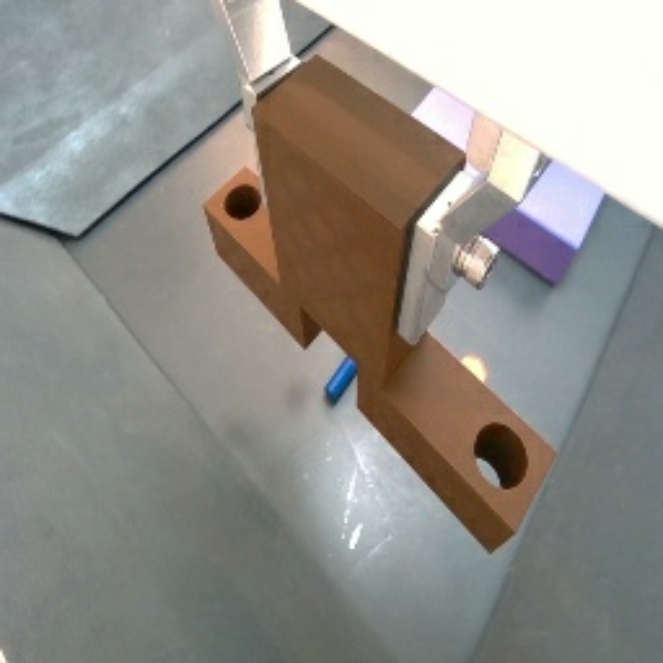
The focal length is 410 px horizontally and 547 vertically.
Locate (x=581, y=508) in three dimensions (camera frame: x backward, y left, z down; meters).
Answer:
(-0.341, -0.219, 0.114)

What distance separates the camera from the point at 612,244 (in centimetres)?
49.9

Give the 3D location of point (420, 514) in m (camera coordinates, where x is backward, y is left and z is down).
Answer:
(-0.371, -0.089, 0.127)

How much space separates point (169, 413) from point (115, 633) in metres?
0.178

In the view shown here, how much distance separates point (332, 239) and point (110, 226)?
0.484 metres

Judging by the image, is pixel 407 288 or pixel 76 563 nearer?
pixel 407 288

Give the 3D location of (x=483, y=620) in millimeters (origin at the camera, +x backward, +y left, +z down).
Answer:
(-337, -134, 183)

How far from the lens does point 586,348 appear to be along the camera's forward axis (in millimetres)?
441

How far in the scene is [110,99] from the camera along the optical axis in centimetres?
51.5

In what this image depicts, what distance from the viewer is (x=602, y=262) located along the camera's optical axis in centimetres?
48.8

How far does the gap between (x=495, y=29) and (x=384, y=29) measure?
22 millimetres

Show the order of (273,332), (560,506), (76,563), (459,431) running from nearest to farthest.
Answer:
(459,431) < (76,563) < (560,506) < (273,332)

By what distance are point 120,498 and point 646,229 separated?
627 mm

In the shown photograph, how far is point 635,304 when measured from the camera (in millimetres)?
443

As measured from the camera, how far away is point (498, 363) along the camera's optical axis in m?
0.434

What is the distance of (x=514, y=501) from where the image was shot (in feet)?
0.449

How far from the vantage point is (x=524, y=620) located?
314 mm

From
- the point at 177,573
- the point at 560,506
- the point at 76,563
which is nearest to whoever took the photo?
the point at 76,563

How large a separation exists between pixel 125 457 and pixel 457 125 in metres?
0.465

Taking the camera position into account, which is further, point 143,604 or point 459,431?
point 143,604

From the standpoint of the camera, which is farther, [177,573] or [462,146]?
[462,146]

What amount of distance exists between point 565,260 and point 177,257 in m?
0.449

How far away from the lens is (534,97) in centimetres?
6.1
